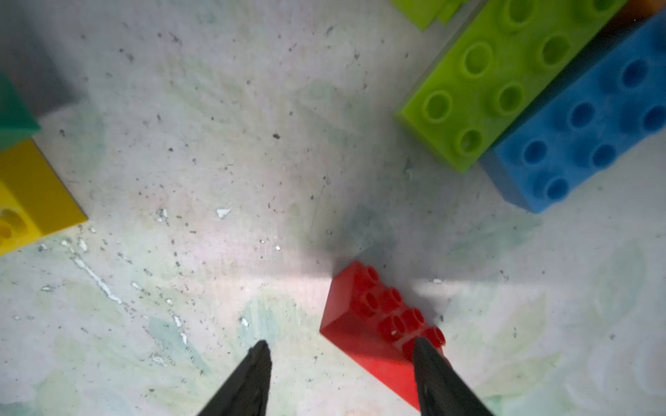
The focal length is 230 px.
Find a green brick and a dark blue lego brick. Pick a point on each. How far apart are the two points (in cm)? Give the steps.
Green brick: pixel (523, 38), depth ≈ 7.2 cm
Dark blue lego brick: pixel (600, 109), depth ≈ 7.6 cm
Difference across the image ≈ 3.3 cm
Depth difference = 7.6 - 7.2 = 0.4 cm
Straight-line distance = √(difference across the image² + depth difference²) = √(3.3² + 0.4²) = 3.3 cm
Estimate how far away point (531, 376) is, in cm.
13.9
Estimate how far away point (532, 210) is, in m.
0.091
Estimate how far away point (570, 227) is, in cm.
11.1
